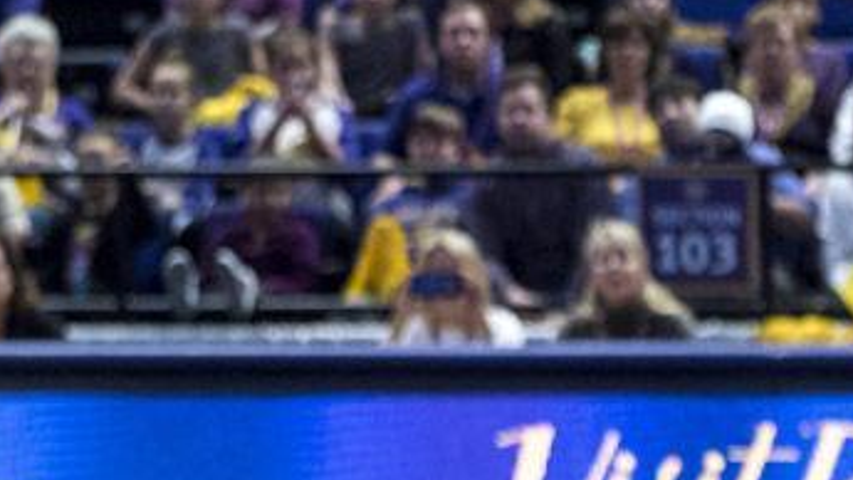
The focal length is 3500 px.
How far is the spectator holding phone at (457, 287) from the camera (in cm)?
820.3
